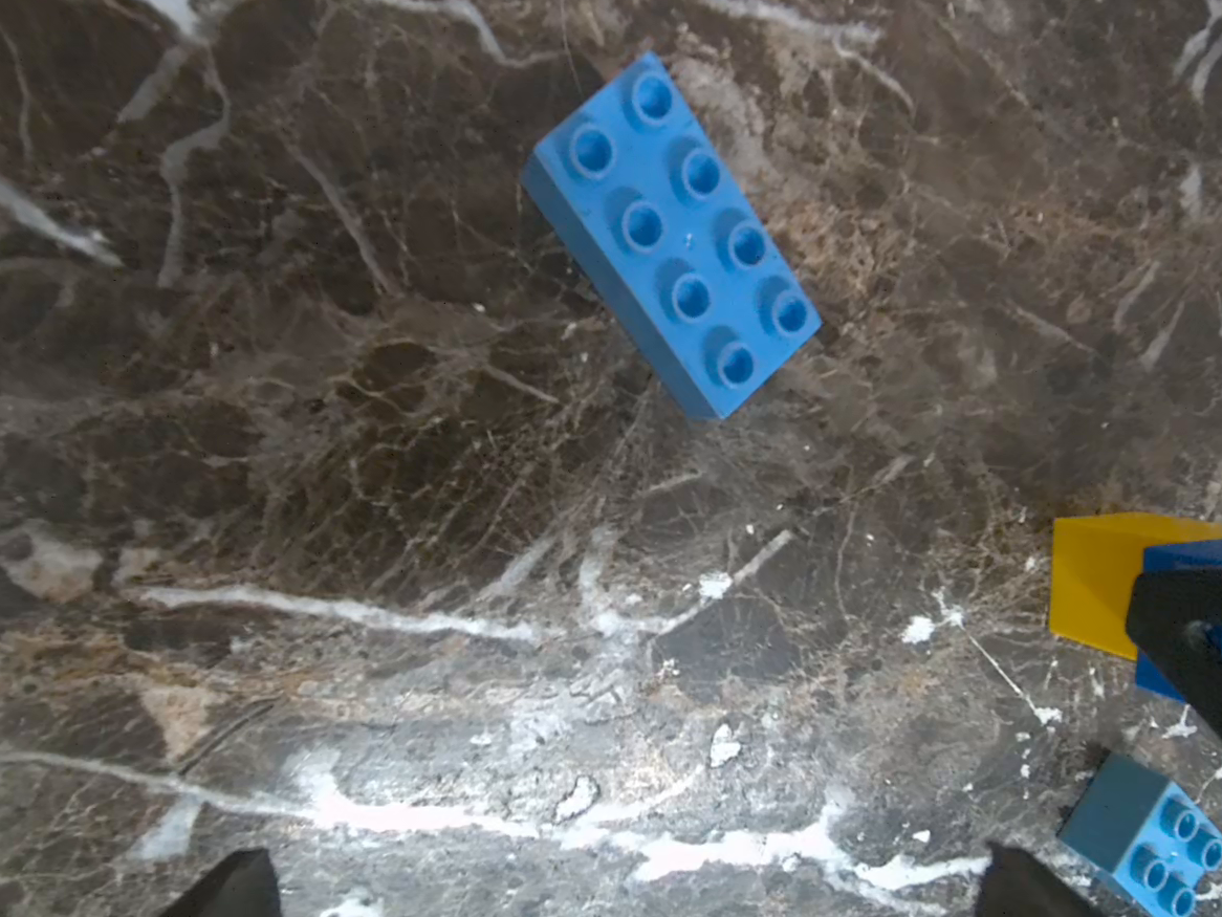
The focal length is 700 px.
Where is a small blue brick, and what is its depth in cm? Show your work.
Location: (1140, 831)
Edges: (1112, 881), (1185, 795)
Apparent size = √((1185 − 1112)² + (881 − 795)²) = 113 px
Physical size ≈ 3.2 cm
Distance from the camera = focal length × physical size ÷ apparent size = 700 × 3.2 ÷ 113 = 19.8 cm
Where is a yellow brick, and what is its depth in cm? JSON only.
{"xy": [1098, 543], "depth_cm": 19.1}
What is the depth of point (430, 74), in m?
0.145
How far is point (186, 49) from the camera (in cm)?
13.2
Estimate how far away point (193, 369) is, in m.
0.137
